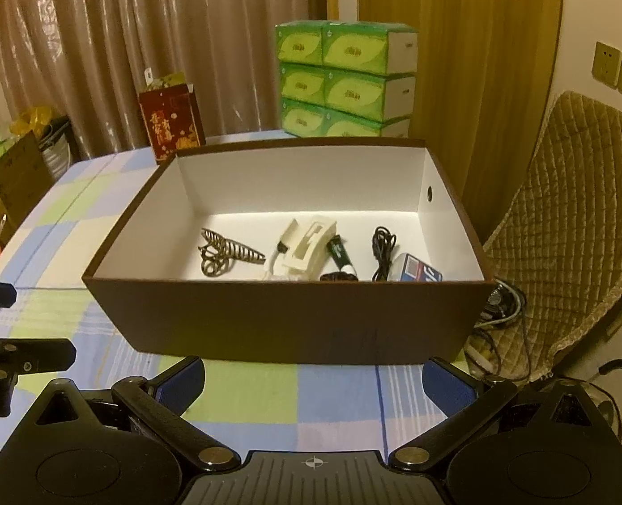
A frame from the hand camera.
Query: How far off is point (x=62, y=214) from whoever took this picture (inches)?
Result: About 21.6in.
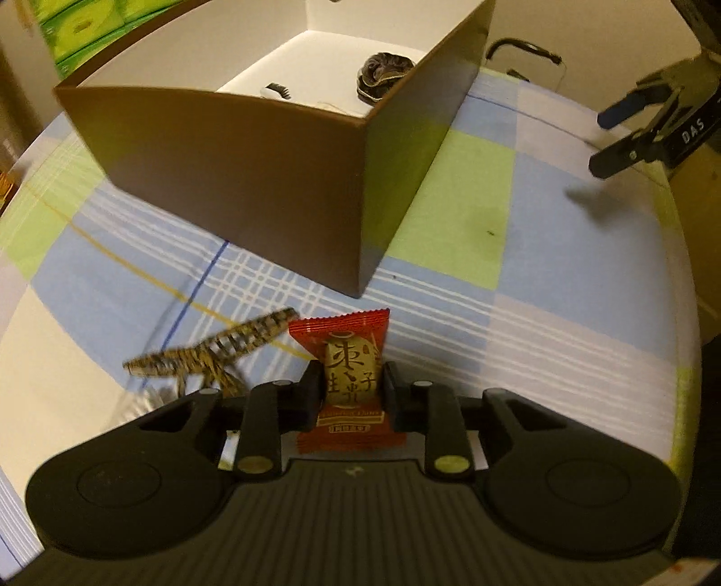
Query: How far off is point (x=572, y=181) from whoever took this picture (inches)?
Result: About 9.4in.
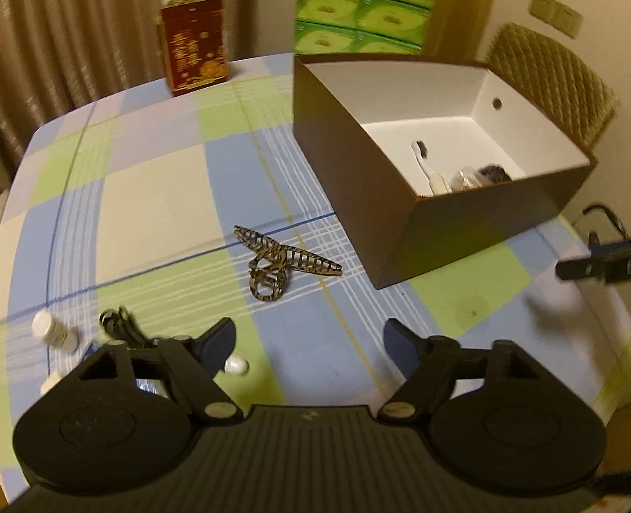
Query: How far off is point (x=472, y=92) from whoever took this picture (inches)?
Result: About 16.1in.
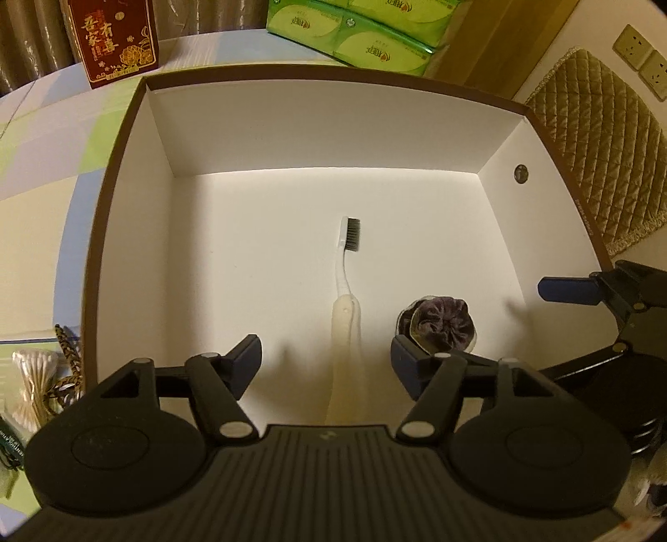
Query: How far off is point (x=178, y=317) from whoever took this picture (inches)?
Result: About 8.3in.
